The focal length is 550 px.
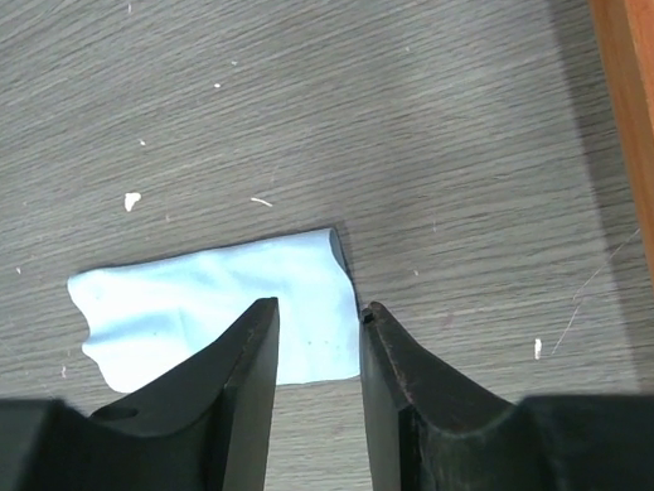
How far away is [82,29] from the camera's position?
23.7cm

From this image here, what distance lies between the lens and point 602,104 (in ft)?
0.602

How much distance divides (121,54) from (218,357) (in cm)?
18.1

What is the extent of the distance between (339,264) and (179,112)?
0.308 ft

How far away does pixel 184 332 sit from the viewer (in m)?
0.252

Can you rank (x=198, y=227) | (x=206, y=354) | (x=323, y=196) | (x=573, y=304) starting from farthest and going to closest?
(x=198, y=227) → (x=323, y=196) → (x=573, y=304) → (x=206, y=354)

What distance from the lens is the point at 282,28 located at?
0.691ft

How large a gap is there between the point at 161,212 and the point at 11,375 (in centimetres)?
14.1

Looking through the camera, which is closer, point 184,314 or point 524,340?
point 524,340

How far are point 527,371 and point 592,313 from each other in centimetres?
3.3

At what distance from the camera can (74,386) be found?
284mm

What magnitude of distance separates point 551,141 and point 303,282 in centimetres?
10.9

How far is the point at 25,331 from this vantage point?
286mm

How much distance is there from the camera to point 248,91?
220 millimetres

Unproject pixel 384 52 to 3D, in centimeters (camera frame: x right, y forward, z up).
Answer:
(2.1, 20.1, 7.1)

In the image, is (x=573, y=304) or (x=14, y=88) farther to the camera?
(x=14, y=88)

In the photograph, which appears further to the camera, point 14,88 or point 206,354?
point 14,88

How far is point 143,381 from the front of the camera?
268mm

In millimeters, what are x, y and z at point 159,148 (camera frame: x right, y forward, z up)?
(-73, 238, 42)

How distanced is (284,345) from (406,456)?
17.6 centimetres

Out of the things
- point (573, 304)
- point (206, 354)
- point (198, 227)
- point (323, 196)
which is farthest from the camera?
point (198, 227)

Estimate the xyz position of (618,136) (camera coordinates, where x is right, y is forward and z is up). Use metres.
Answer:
(0.099, 0.184, 0.037)

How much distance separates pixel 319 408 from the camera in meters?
0.243
